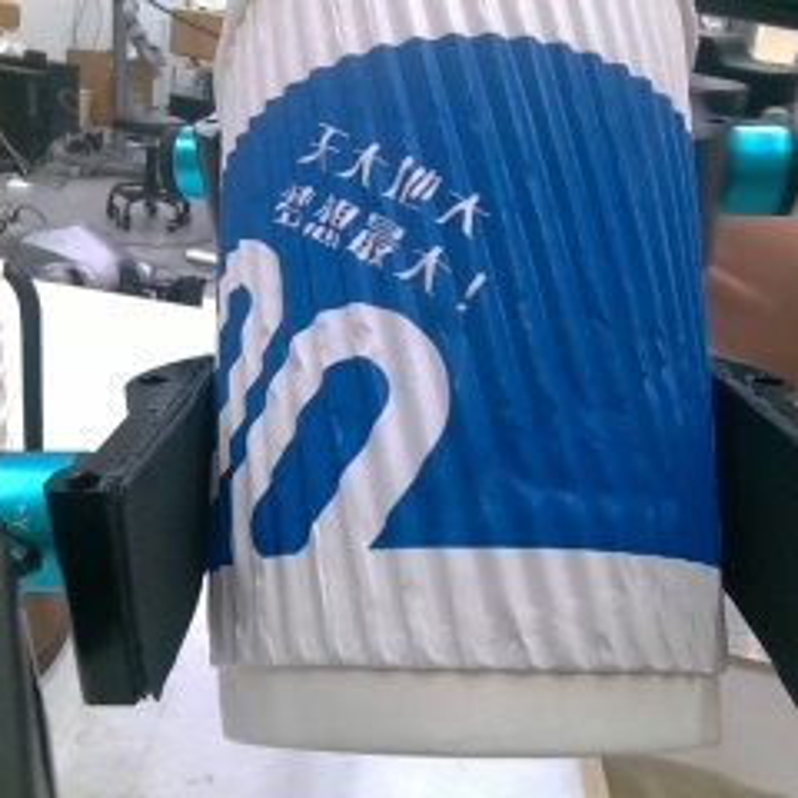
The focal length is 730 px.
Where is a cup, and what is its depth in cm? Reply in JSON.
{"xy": [463, 334], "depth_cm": 7.5}
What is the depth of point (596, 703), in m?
0.069
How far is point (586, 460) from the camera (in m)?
0.073
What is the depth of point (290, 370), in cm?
7.8
